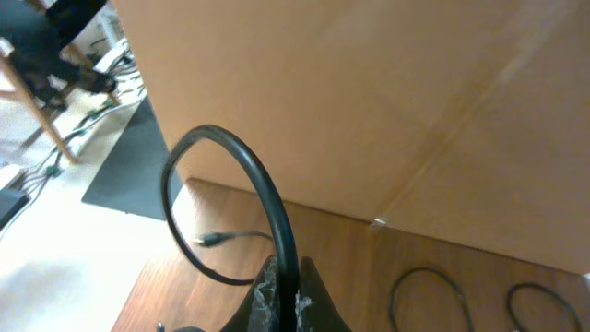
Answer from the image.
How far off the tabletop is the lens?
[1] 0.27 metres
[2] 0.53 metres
2
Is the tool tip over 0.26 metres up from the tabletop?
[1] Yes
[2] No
1
